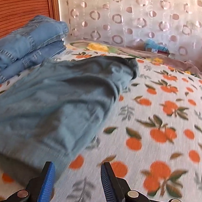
What's the 3D distance the point at column 120, row 161 to the point at column 77, row 76 in cm? Return JSON. -> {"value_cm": 17.0}
If I'm looking through this camera, how far away is the orange-print cover at column 174, row 145 in cm? Return JSON. -> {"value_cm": 18.1}
between the point at column 94, row 6 and the point at column 20, row 91 which is further from camera
Return JSON. -> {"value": "point at column 94, row 6"}
Between the point at column 71, row 94 and the point at column 77, row 76, which is at greater depth? Return JSON. -> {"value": "point at column 77, row 76"}
Give me the depth of the point at column 196, row 107. In cm, please. Return JSON. -> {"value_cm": 25.8}
The point at column 120, row 161 is how far from the camera in cm? Return JSON. -> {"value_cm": 15.8}
Guess how far the point at column 137, row 169 is from the lens. In cm, please. Return JSON. -> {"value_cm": 15.1}
In the actual world, the point at column 137, row 169 is how far from the orange-print cover at column 174, row 145 in cm? Return JSON. -> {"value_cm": 7.1}
